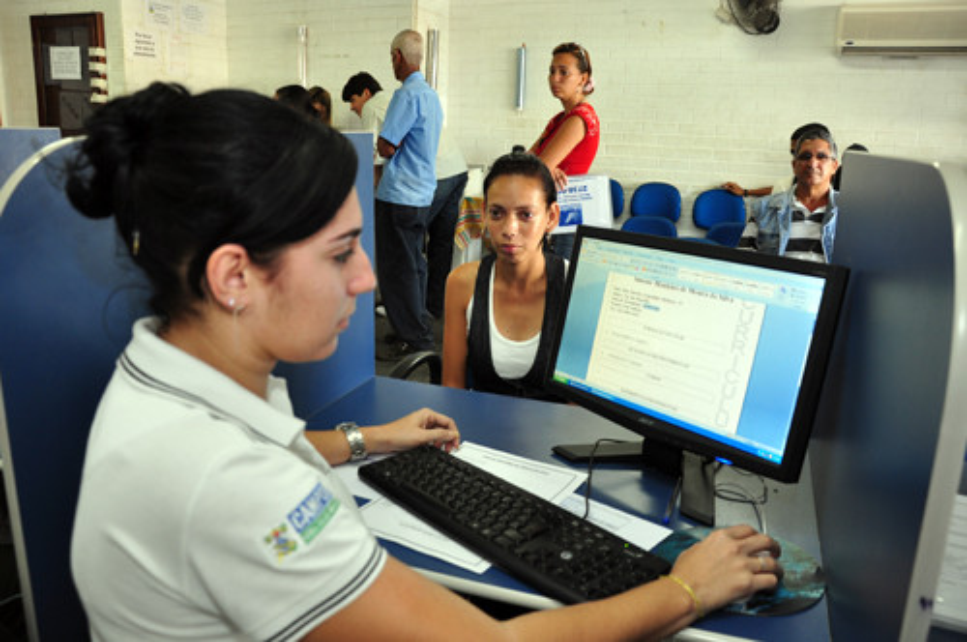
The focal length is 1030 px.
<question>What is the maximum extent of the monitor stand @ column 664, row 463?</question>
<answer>It measures roughly 0.25 metres.</answer>
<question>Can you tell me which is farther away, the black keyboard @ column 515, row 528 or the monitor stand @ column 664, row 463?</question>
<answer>It's the monitor stand.</answer>
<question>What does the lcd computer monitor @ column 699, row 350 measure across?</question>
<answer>roughly 0.38 metres</answer>
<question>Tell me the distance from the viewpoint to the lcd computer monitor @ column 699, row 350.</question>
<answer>The camera is 1.47 metres from the lcd computer monitor @ column 699, row 350.</answer>
